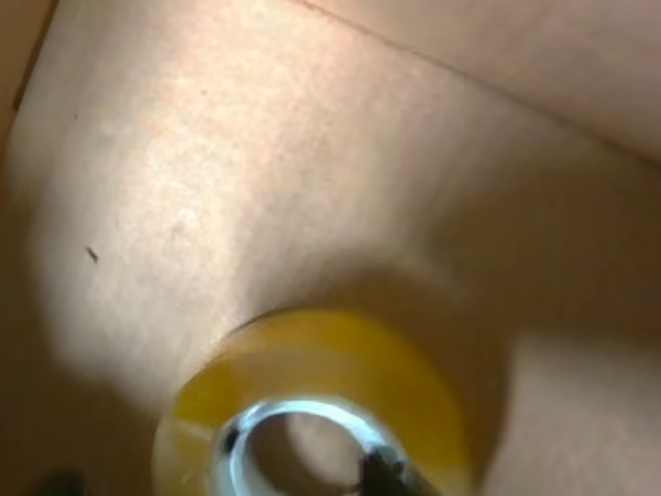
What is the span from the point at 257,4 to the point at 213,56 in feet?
0.04

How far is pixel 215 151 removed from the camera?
12.4 centimetres

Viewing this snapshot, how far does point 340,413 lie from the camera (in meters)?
0.11

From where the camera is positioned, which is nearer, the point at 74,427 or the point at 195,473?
the point at 195,473

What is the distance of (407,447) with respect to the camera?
11.2 cm

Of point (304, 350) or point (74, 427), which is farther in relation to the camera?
point (74, 427)

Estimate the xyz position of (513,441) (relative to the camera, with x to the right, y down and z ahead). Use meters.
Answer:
(0.033, 0.036, 0.127)

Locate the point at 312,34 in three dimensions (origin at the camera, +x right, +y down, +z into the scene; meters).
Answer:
(-0.004, -0.039, 0.121)

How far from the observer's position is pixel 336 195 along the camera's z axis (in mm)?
124

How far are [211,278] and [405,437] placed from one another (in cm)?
4.7

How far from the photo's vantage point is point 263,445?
12.6 centimetres

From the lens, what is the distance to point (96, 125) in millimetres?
125

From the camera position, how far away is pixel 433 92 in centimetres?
12.1

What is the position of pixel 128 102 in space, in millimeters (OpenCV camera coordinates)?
(-40, -29, 124)

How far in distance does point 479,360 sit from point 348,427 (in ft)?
0.10

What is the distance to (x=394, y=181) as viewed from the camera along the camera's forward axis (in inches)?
4.85

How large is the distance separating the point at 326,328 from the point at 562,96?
0.05 meters

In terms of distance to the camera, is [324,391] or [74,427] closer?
[324,391]

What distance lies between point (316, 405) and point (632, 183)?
6.5 centimetres

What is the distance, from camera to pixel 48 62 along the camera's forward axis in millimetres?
123

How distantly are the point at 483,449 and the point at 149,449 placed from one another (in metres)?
0.07
